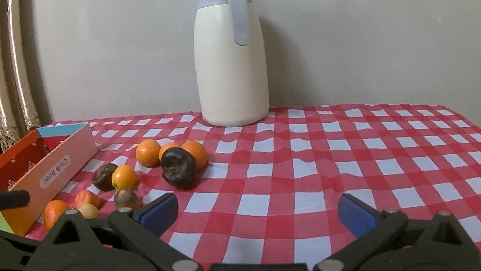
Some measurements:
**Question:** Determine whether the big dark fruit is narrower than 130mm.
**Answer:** yes

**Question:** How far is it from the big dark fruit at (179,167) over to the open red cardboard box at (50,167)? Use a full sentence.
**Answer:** The vector from the big dark fruit to the open red cardboard box has a length of 198mm.

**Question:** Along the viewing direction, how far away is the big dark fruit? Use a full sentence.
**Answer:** Seen from the camera, the big dark fruit lies at a depth of 268mm.

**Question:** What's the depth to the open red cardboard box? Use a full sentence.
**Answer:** The camera's distance to the open red cardboard box comes out to 247mm.

